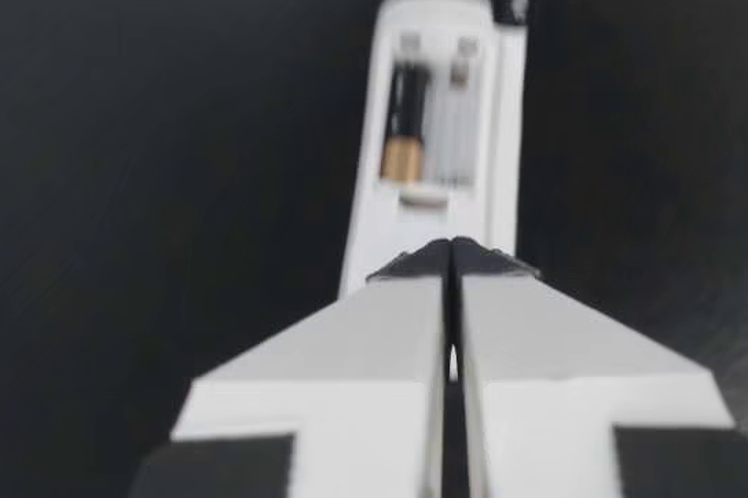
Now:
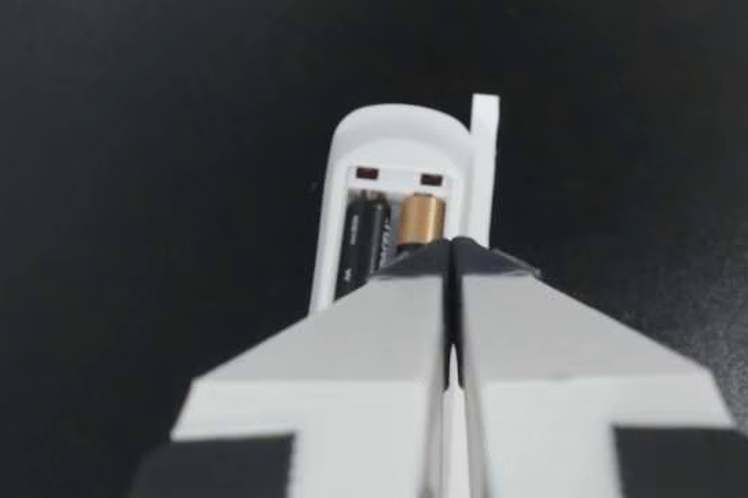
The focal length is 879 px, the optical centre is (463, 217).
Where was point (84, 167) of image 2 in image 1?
[152, 43]
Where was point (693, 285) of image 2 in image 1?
[713, 143]
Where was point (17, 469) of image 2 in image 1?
[93, 299]
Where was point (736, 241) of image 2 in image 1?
out of view
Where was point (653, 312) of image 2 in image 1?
[676, 166]
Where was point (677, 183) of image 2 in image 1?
[696, 55]
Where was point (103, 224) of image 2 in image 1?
[170, 91]
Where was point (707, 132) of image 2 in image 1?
[723, 12]
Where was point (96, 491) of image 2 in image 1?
[166, 318]
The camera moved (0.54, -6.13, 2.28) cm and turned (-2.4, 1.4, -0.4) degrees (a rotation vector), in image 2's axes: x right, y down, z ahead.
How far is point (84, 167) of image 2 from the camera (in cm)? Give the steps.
Same point in image 1: (152, 43)
Lens distortion: small
Corrected for the turn = (152, 43) rotated by (2.4, -1.4, 0.4) degrees = (126, 0)
Shift in y = 0 - 167 = -167 px
Pixels from centre = 0 - 217 = -217 px
Depth = (focal length × move down - pixels from centre × move ahead) / shift = (879 × (-6.13) - (-217) × 2.28) / (-167) = (-5388.27 - (-494.76)) / (-167) = -4893.51 / (-167) = 29.3 cm
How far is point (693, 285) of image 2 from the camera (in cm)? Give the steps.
Same point in image 1: (713, 143)
Lens distortion: small
Corrected for the turn = (713, 143) rotated by (2.4, -1.4, 0.4) degrees = (692, 108)
Shift in y = 108 - 285 = -177 px
Pixels from centre = 108 - 217 = -109 px
Depth = (focal length × move down - pixels from centre × move ahead) / shift = (879 × (-6.13) - (-109) × 2.28) / (-177) = (-5388.27 - (-248.52)) / (-177) = -5139.75 / (-177) = 29.0 cm
